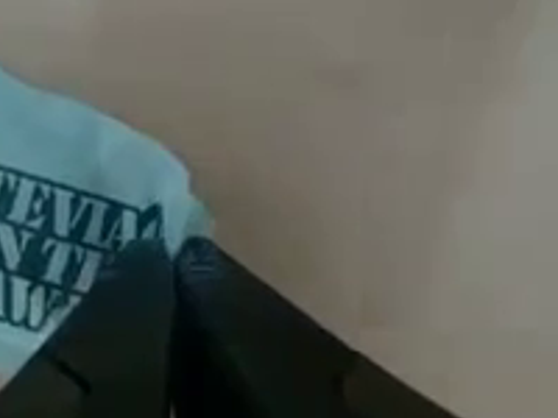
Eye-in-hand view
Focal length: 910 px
Give me the depth of pixel 196,45. No need to be exact. Answer in a sentence.
The camera's distance to pixel 196,45 comes out to 4 inches.
Say which is nearer to the lens: pixel 260,1 or pixel 305,405. Answer in a sentence.
Comparing pixel 260,1 and pixel 305,405, the smaller distance from the camera belongs to pixel 305,405.
depth from camera for pixel 436,62
No need to be exact. Answer in a sentence.
The z-distance from the camera to pixel 436,62 is 4 inches.
camera to pixel 210,104 distance pls
No need to be exact. Answer in a sentence.
The picture puts pixel 210,104 at a depth of 4 inches.
From the camera, how far is pixel 166,151? No need to be exact. Answer in a sentence.
The camera sees pixel 166,151 at a depth of 4 inches.
